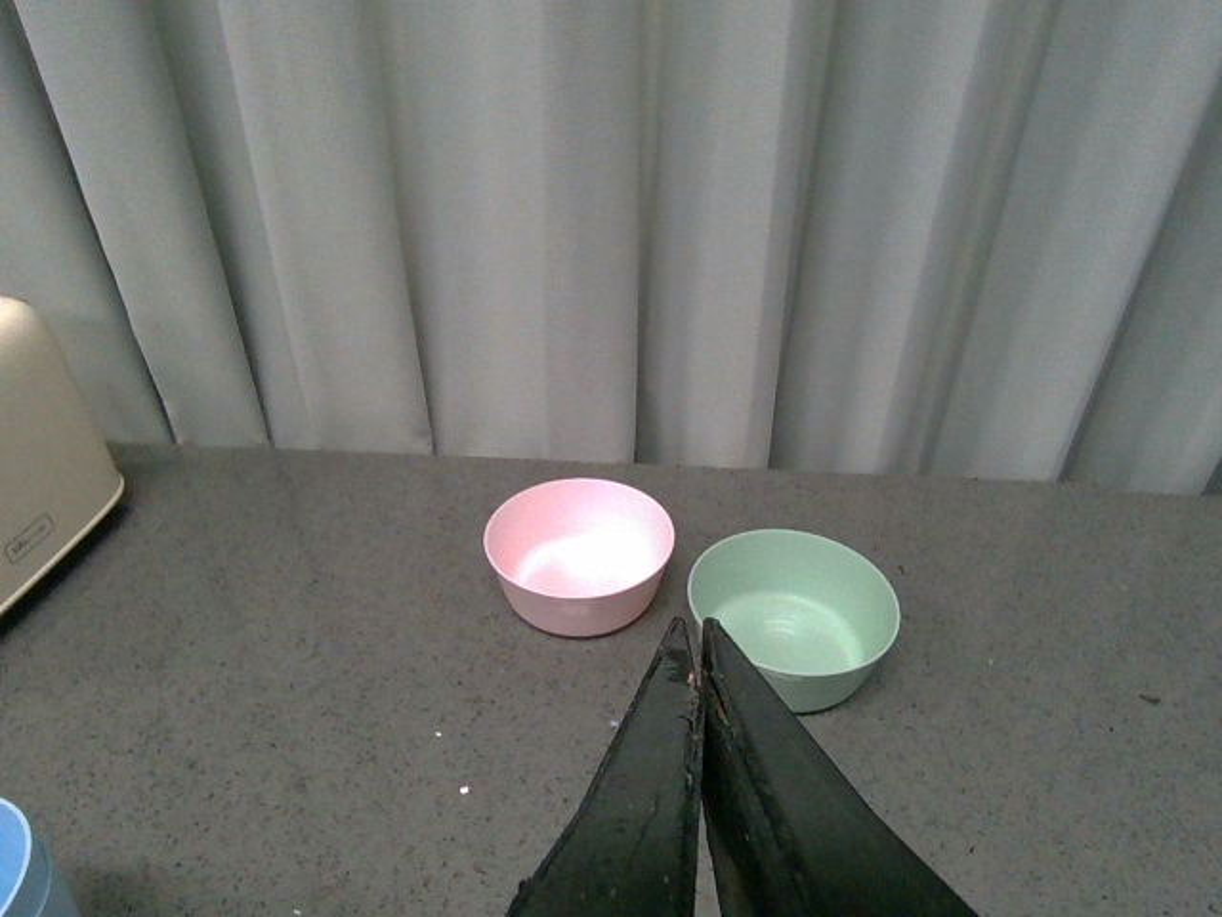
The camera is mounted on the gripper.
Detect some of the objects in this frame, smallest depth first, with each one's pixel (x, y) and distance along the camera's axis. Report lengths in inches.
1. green bowl: [814, 616], 18.7 in
2. beige plastic appliance: [60, 478], 20.0 in
3. pink bowl: [581, 556], 20.9 in

